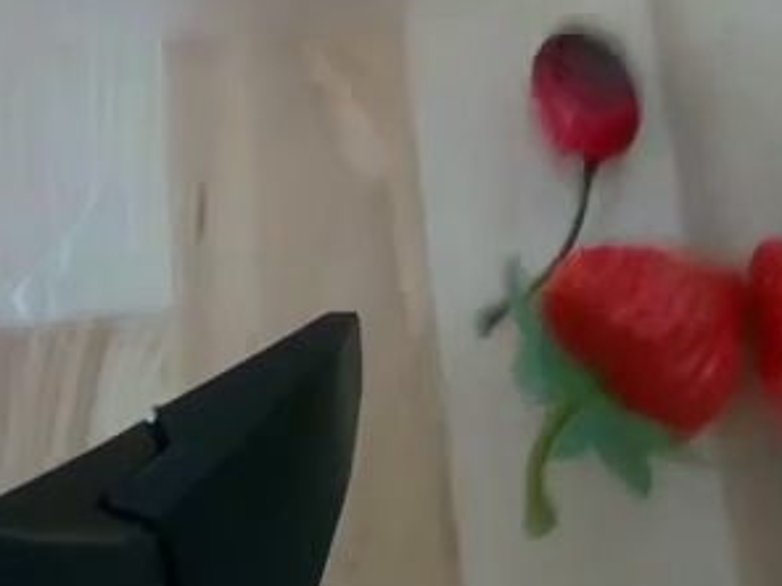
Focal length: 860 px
Along the viewing direction, how far away is the strawberry located at <643, 307> in centimeters?
12.1 centimetres
Is the strawberry located at <643, 307>'s width under 2 centimetres? Return a boolean.
false
